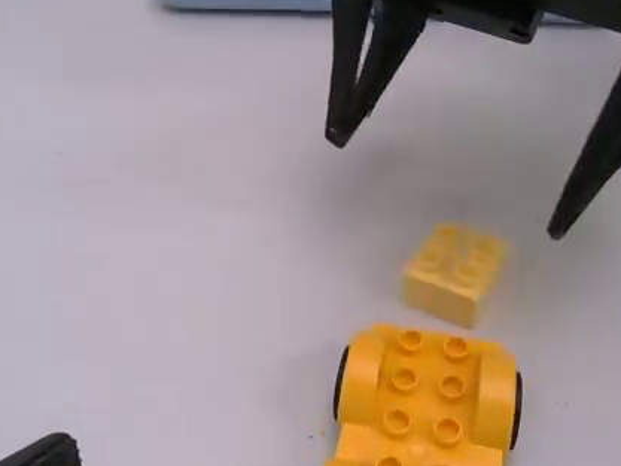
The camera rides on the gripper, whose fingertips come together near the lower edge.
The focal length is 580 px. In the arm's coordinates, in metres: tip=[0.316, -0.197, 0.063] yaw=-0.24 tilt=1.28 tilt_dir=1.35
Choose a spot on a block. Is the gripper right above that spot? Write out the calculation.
Block: at (454, 273)
Going straight down, the gripper lands: below the picture
Gap right in the picture ≈ 0.031 m
Gap up in the picture ≈ 0.122 m
Picture right, in the arm's axes = (cos(yaw), sin(yaw)) = (cos(-0.24), sin(-0.24)) = (0.971, -0.238)
Picture up, in the arm's axes = (-sin(yaw), cos(yaw)) = (0.238, 0.971)
Move = gap right × picture right + gap up × picture up = 0.031 × (0.971, -0.238) + 0.122 × (0.238, 0.971) = (0.059, 0.111) m
Goal = tip + move = (0.316, -0.197) + (0.059, 0.111) = (0.375, -0.086) m
Length of the move = √(0.059² + 0.111²) = 0.126 m
Lined up (within 0.02 m)? 0.126 ≥ 0.02, so no
